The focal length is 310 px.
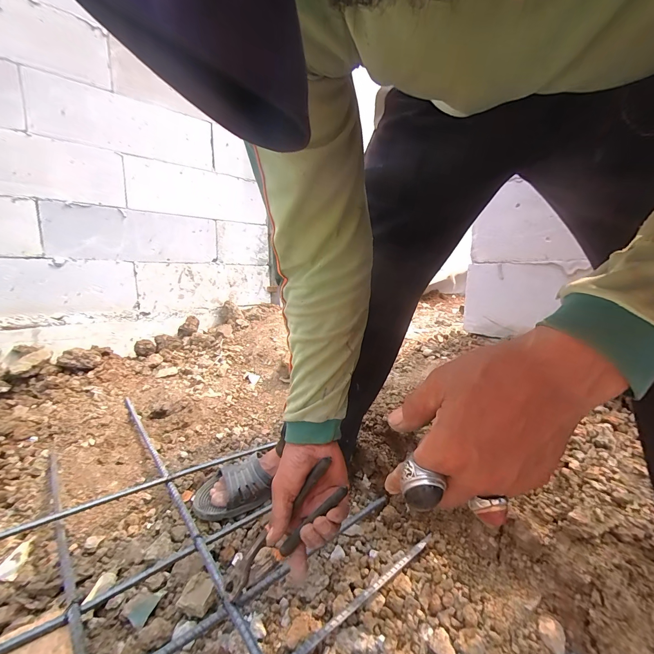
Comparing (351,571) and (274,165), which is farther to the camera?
(351,571)

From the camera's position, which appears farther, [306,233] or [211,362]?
[211,362]

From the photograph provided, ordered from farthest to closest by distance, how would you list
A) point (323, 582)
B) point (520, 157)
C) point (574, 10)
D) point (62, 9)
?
point (62, 9) → point (323, 582) → point (520, 157) → point (574, 10)

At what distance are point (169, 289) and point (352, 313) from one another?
45.96 inches

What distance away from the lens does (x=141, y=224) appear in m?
1.235

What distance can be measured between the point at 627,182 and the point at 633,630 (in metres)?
0.498

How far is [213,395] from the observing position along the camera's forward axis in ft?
2.961

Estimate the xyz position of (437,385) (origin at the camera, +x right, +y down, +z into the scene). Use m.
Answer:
(0.079, 0.041, 0.218)

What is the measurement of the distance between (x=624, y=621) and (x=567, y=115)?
569 millimetres

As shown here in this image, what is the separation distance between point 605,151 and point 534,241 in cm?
47.7

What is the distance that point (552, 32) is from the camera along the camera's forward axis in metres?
0.183

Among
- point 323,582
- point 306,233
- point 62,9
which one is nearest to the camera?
point 306,233

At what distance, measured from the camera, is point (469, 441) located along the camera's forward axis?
0.190 m

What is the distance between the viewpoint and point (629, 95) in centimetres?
27.0

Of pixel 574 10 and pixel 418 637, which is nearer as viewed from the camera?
pixel 574 10

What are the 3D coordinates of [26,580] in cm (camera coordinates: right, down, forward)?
(-45.9, 38.7, 46.7)

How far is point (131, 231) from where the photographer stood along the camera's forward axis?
121.6cm

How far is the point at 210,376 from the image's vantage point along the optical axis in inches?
38.92

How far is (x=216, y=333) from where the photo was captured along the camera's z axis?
125.2cm

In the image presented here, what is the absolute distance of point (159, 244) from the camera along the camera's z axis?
1274 millimetres

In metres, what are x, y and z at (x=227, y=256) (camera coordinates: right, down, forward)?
(-0.465, -0.328, 1.425)

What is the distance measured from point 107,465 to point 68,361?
18.58 inches

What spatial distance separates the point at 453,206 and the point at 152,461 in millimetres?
795
